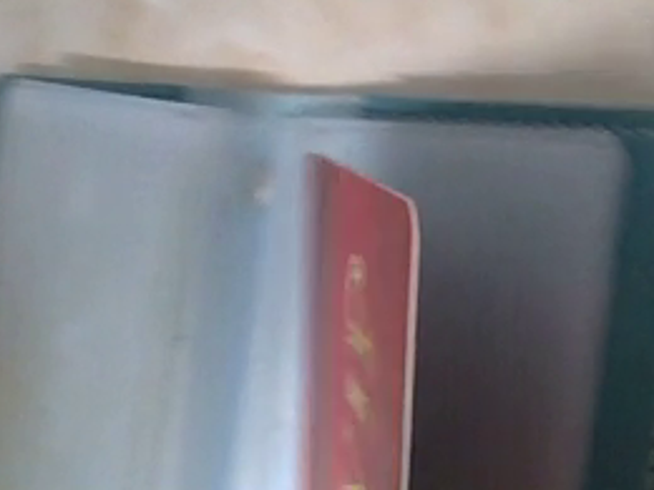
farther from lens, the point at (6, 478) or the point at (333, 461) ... the point at (6, 478)
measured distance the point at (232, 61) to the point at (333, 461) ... 8.0 centimetres
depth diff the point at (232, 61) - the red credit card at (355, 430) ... 6.3 centimetres
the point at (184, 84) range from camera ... 18.2 centimetres
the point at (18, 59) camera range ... 21.6 centimetres
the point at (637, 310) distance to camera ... 11.6 centimetres
